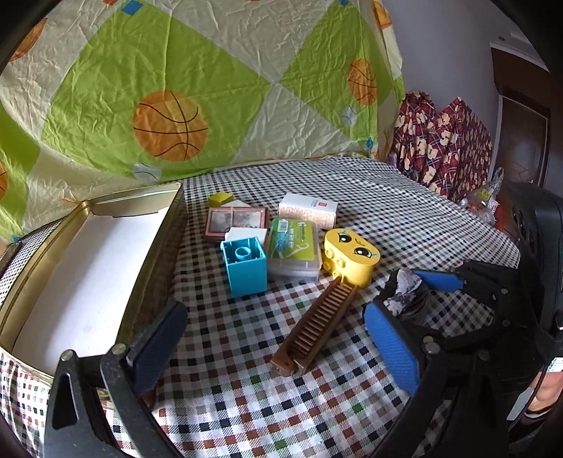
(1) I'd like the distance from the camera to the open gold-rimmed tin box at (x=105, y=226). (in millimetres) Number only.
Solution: 262
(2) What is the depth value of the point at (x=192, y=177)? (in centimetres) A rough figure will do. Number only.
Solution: 46
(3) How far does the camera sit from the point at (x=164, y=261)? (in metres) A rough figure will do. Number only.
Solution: 0.18
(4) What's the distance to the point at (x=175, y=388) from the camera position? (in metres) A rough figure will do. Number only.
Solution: 0.11
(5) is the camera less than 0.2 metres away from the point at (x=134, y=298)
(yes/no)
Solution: yes
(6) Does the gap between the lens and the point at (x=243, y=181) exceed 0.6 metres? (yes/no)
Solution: no
